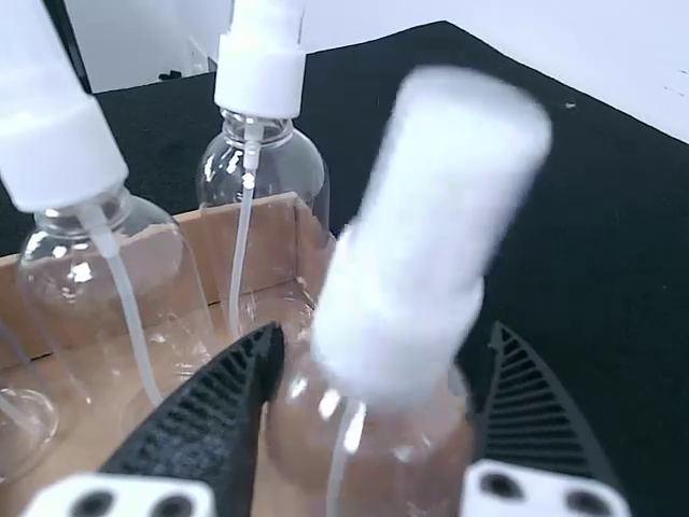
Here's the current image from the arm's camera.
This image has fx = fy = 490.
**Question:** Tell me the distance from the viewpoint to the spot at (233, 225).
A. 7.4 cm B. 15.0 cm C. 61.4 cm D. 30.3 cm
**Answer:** B

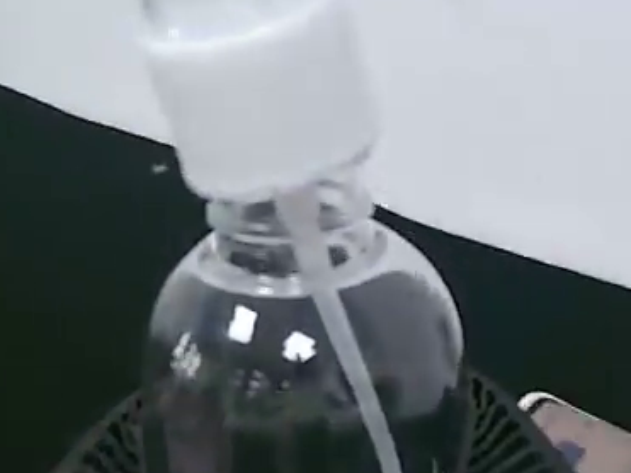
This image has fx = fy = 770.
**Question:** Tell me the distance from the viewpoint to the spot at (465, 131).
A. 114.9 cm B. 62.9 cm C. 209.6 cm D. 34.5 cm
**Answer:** D

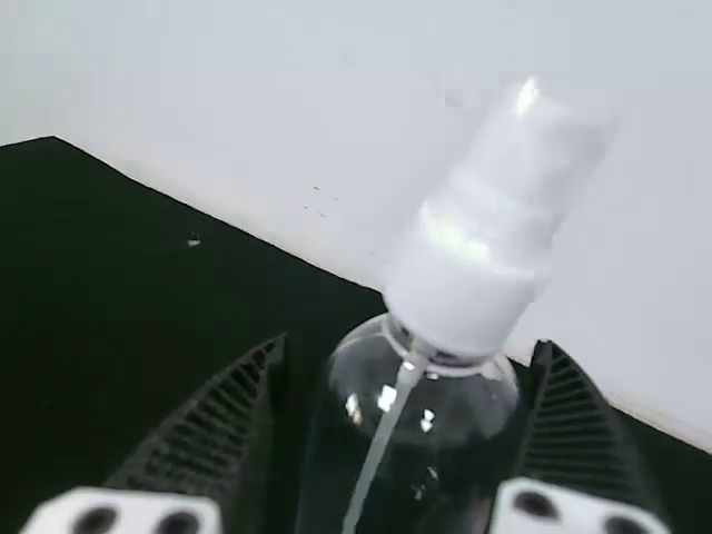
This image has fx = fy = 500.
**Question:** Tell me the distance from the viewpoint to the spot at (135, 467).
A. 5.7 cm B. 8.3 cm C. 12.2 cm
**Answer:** B

